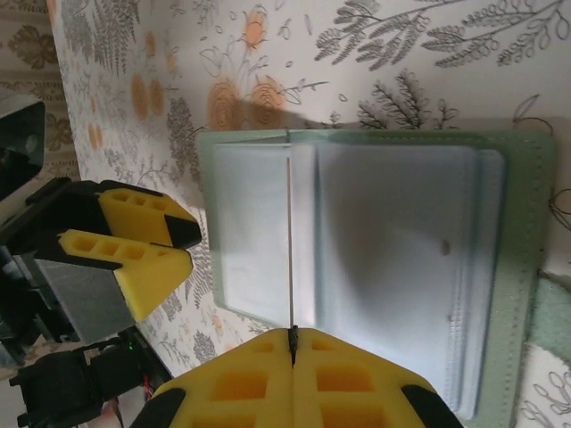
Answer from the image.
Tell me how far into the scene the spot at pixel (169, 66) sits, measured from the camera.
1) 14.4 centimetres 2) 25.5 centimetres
2) 25.5 centimetres
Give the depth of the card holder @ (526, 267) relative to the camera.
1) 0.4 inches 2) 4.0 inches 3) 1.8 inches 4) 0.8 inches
2) 4.0 inches
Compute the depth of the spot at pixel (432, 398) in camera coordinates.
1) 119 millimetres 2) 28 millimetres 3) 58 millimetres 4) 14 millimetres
3) 58 millimetres
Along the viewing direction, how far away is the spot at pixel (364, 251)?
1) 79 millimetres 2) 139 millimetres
2) 139 millimetres
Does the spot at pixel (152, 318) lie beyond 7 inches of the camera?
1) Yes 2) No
1) Yes
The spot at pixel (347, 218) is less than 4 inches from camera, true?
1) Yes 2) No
2) No
